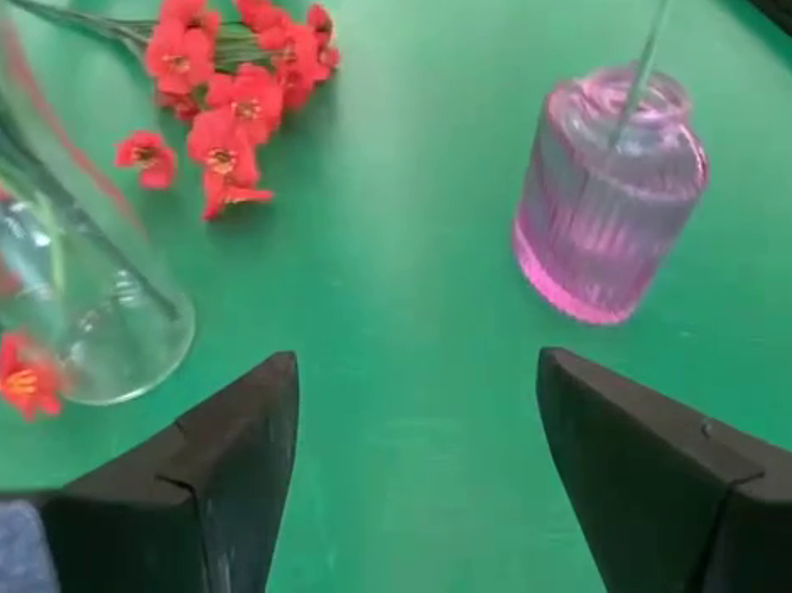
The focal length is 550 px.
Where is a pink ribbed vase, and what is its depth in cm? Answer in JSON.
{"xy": [610, 198], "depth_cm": 17.9}
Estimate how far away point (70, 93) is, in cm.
34.4
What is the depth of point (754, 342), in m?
0.210
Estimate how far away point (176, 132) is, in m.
0.311
